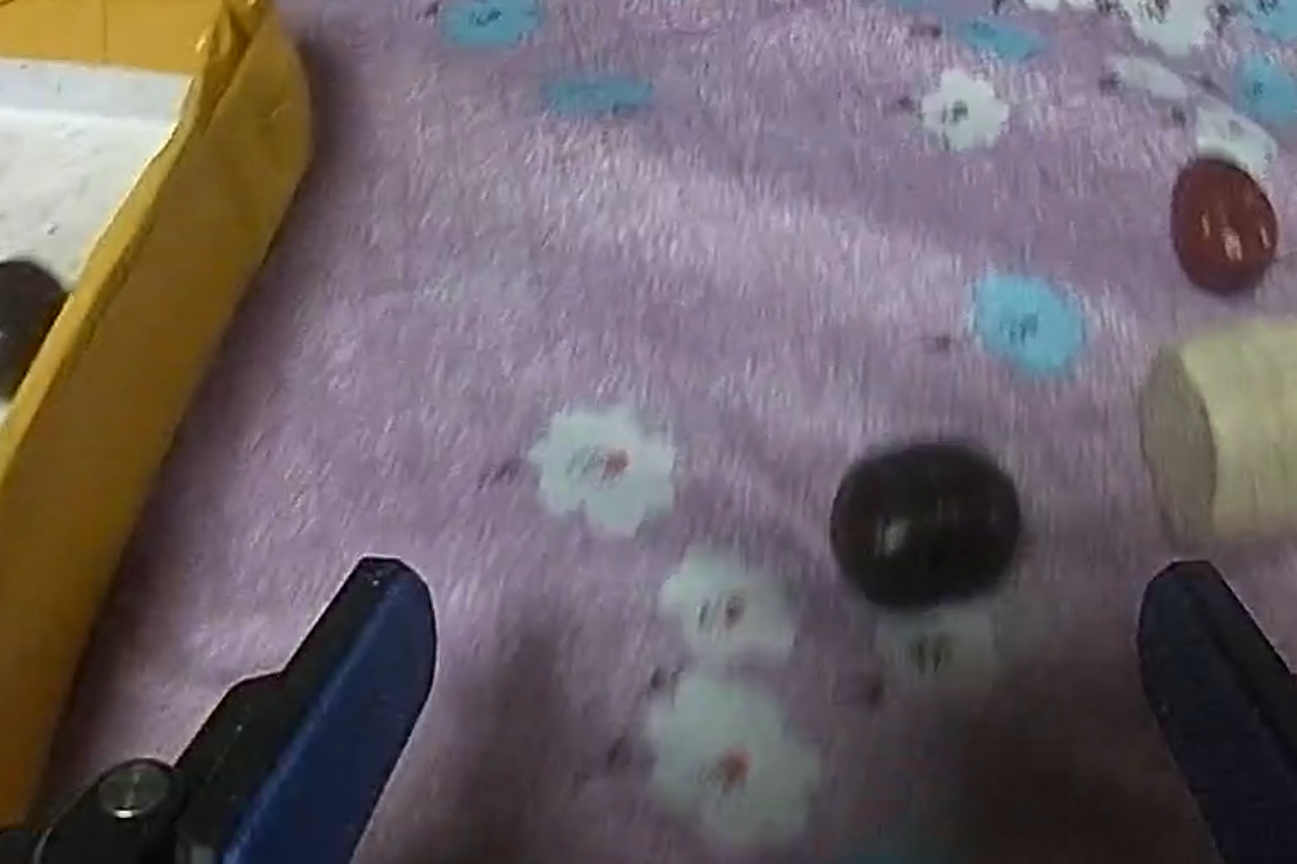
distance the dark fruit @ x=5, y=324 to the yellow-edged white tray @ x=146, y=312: 4.0 cm.
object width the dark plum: 2.6 cm.
